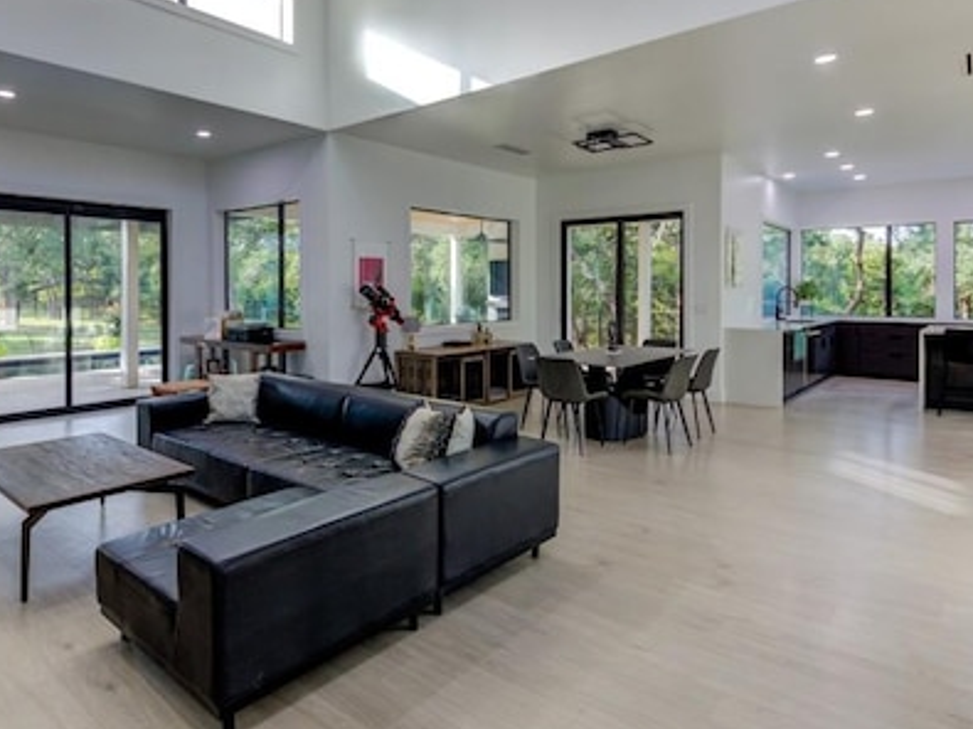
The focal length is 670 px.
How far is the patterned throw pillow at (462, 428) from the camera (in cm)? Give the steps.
Endpoints: (466, 406), (453, 455)
Real size ≈ 26.3 cm
Size in pixels = √((466 - 453)² + (455 - 406)²) = 51 px
Distance from the camera = focal length · real size / size in pixels = 670 · 26.3 / 51 = 345.5 cm
